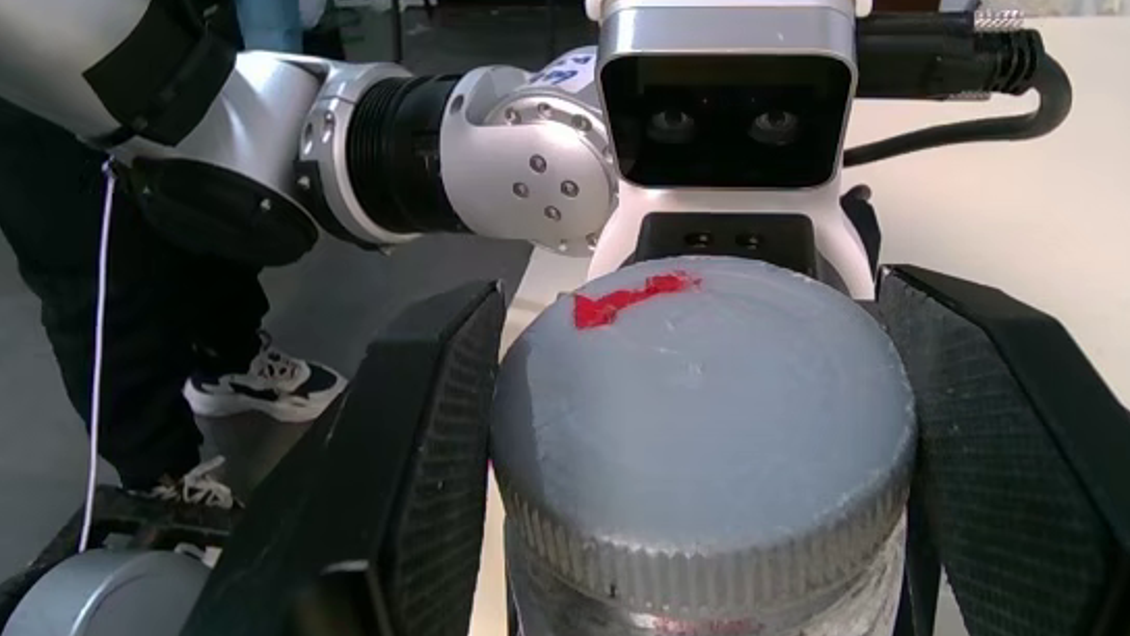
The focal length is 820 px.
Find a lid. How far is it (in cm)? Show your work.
Pixel: (707, 425)
Opposite edges: (493, 435), (915, 435)
Apparent size = 915 - 493 = 422 px
Physical size: about 4.3 cm
Depth = focal length * physical size / apparent size = 820 * 4.3 / 422 = 8.4 cm
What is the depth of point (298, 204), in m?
0.301
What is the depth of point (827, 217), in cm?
17.7
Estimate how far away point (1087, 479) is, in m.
0.061
